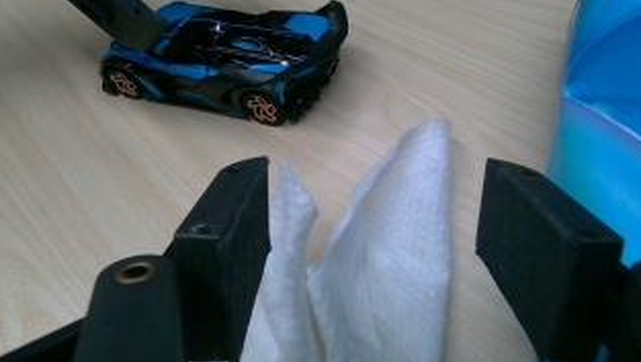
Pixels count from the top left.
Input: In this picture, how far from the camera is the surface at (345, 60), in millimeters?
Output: Its depth is about 253 millimeters.
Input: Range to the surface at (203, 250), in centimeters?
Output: That's 6.9 centimeters.
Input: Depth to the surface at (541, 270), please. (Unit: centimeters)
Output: Around 7.5 centimeters.
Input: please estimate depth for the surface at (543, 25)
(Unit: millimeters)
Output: Close to 249 millimeters.
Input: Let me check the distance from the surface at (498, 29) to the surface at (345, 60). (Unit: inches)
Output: Approximately 3.6 inches.
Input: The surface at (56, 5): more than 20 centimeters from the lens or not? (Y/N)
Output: Y
